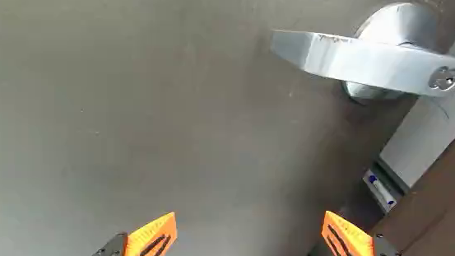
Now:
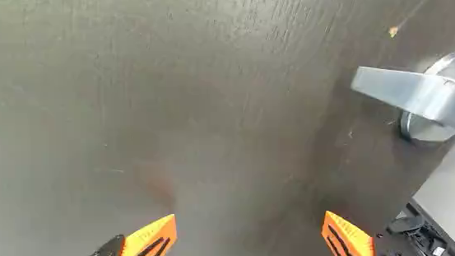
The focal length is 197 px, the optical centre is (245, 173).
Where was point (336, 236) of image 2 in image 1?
on the gripper
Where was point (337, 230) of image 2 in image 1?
on the gripper
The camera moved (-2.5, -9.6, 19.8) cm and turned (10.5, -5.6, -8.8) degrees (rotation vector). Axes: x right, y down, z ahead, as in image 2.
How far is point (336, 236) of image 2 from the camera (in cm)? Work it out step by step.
Match in image 1: it moves with the camera, so can't triangulate
Depth by eye ≈ 15.8 cm
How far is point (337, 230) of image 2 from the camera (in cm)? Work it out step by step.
Match in image 1: it moves with the camera, so can't triangulate
Depth by eye ≈ 15.6 cm
